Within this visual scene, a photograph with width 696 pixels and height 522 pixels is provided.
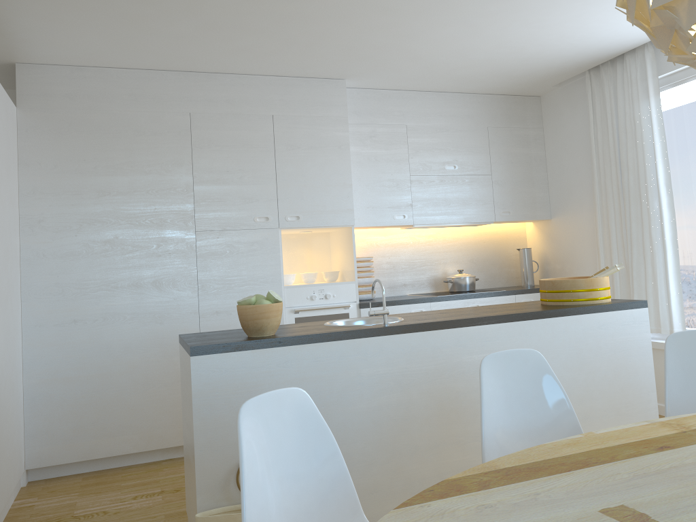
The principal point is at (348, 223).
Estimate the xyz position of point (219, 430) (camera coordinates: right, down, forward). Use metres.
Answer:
(-0.52, 0.84, 2.43)

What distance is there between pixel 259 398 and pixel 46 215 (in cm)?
292

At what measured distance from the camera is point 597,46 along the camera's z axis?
4.35 m

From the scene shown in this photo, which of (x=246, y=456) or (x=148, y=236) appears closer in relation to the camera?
(x=246, y=456)

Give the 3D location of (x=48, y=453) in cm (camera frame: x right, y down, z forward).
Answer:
(-189, 145, 380)

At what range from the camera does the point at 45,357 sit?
3.84 m

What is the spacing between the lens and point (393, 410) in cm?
270

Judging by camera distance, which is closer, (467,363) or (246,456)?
(246,456)

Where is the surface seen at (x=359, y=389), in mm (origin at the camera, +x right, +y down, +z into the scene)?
(49, 732, 2650)

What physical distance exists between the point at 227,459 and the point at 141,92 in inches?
108

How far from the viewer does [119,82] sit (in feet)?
13.6

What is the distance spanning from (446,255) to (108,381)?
304 cm

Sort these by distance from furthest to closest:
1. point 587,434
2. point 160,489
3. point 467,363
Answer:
1. point 160,489
2. point 467,363
3. point 587,434

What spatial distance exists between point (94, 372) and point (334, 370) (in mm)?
2093

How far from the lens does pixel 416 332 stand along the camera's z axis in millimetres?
2771

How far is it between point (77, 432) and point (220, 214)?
1690 mm

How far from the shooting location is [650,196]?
4.36m

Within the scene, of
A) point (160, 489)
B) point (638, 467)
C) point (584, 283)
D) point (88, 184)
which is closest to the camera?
point (638, 467)

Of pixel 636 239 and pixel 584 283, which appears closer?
pixel 584 283

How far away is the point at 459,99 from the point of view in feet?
17.4

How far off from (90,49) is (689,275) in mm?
4341

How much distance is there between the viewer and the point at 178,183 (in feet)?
13.9

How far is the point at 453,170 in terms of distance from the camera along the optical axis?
5.21 metres
